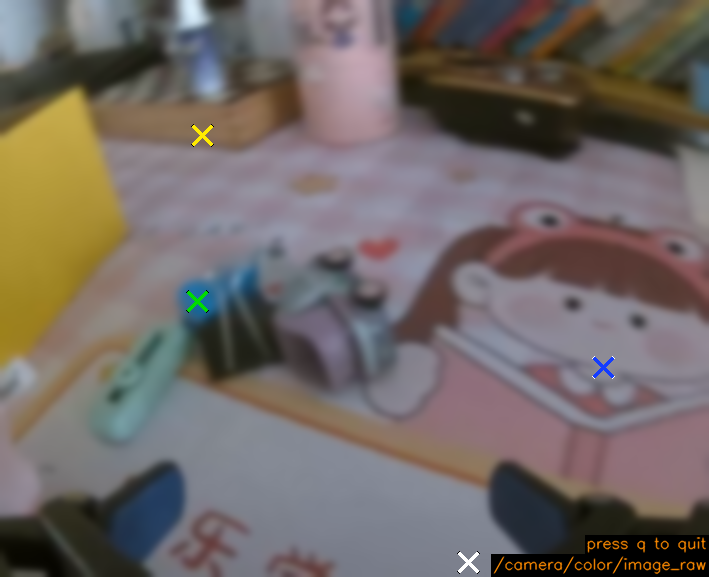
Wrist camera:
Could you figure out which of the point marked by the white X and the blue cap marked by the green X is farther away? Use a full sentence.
Comparing how far the point marked by the white X and the blue cap marked by the green X are from the camera, the farther is the blue cap marked by the green X.
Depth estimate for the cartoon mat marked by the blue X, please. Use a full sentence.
The cartoon mat marked by the blue X has a depth from the camera of 0.228 m.
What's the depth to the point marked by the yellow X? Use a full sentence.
Looking through the camera, the point marked by the yellow X is about 0.472 m away.
